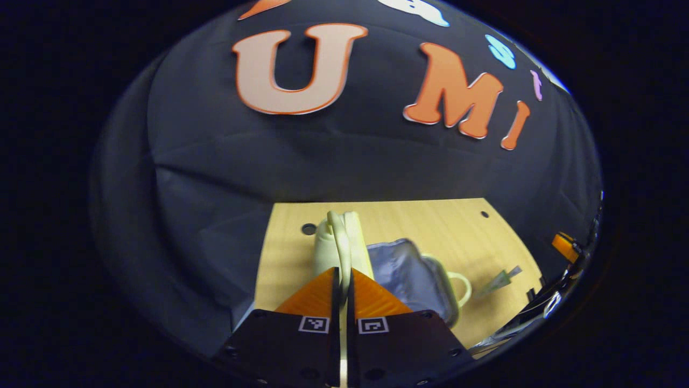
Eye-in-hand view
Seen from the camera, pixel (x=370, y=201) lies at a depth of 587 millimetres.
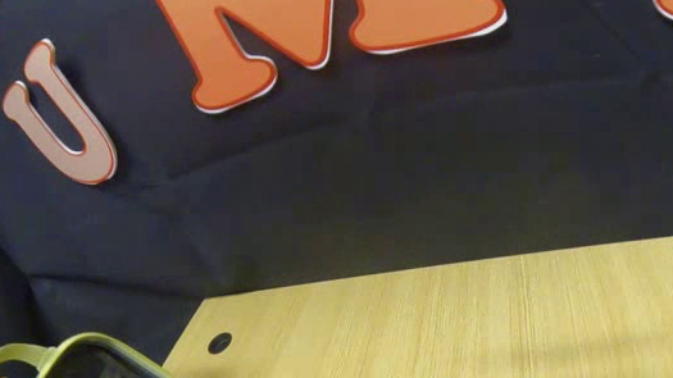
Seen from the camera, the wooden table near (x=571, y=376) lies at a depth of 362 millimetres.
